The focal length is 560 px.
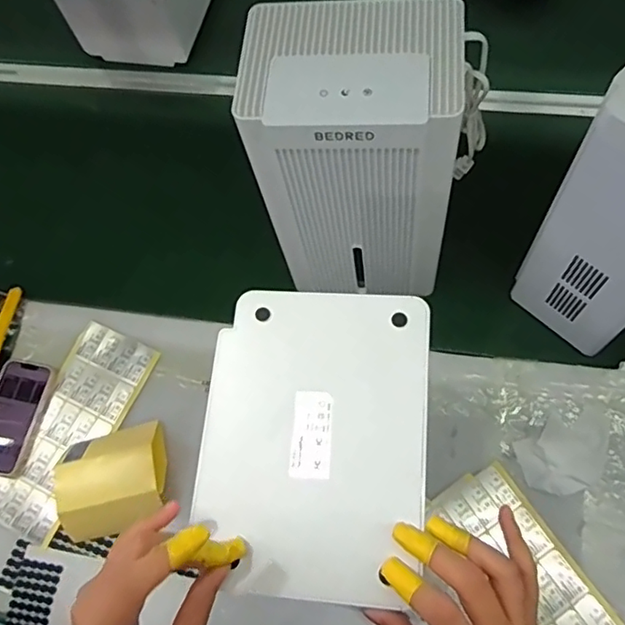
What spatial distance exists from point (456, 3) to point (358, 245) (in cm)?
25.1

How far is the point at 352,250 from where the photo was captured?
64.1 centimetres

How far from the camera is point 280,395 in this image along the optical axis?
1.206 feet

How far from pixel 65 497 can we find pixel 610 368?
667 millimetres

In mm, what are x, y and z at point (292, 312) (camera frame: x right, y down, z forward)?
(-14, 0, 386)

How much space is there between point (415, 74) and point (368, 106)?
4.7 cm

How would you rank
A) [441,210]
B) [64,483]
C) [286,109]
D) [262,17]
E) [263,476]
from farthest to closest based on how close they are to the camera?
[64,483]
[441,210]
[262,17]
[286,109]
[263,476]

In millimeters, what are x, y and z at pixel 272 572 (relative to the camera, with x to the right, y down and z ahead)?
(-24, 155, 330)

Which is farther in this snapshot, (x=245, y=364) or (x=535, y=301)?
(x=535, y=301)

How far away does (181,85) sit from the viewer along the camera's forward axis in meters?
0.977

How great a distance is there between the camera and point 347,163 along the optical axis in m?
0.505

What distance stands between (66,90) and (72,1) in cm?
13.7

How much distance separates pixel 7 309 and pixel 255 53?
0.538 m

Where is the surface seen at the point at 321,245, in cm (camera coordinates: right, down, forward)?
(1.1, -7.5, 63.5)

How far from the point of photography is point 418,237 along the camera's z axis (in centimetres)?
61.2

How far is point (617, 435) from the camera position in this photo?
648 mm

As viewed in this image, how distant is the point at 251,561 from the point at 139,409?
17.90 inches

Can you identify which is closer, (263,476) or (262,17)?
(263,476)

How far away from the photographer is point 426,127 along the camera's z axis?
1.494 feet

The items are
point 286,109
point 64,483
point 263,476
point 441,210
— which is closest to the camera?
point 263,476

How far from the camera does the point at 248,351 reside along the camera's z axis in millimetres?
381

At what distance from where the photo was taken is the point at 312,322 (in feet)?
1.252

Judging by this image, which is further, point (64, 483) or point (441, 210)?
point (64, 483)
